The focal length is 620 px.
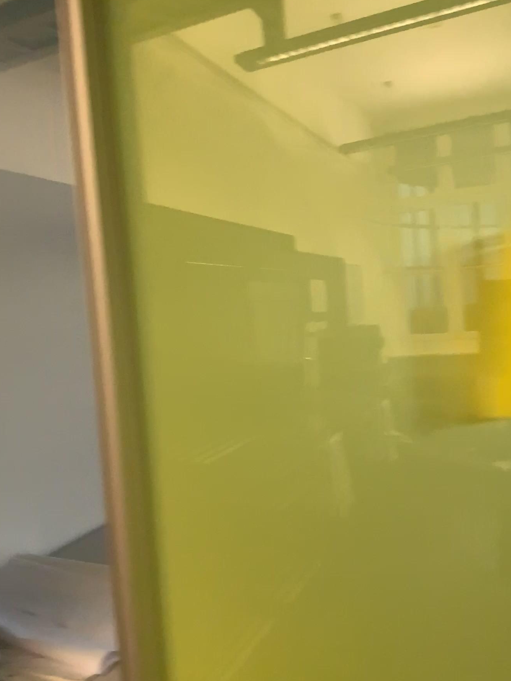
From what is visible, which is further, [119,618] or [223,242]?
[119,618]

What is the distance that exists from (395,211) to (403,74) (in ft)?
0.57

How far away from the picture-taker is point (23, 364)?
209 centimetres

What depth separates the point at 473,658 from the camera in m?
0.81

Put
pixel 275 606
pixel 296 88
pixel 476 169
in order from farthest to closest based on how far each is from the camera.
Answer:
pixel 275 606
pixel 296 88
pixel 476 169

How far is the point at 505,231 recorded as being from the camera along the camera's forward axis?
29.6 inches

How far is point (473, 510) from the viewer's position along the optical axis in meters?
0.80

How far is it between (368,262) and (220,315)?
0.24 m

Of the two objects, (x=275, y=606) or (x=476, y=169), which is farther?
(x=275, y=606)

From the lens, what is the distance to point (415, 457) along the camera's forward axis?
827 millimetres

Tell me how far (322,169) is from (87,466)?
5.61 feet

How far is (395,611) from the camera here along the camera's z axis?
85 cm

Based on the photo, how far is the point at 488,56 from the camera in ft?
2.46

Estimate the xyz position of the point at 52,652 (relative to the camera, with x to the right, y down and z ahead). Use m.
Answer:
(-0.50, 0.76, 1.53)

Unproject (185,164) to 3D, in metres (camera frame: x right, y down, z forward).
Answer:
(-0.11, -0.27, 0.95)

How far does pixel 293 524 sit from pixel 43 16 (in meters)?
1.99

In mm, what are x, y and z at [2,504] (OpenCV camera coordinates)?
(-821, 532, 2016)

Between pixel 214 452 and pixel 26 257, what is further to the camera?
pixel 26 257

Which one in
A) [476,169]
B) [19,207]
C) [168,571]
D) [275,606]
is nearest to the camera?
[476,169]

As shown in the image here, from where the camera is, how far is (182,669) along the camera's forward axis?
3.32 feet

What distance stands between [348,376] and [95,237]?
1.43 ft

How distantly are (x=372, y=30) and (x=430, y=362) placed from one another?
0.44m

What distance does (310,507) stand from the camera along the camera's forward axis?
90cm
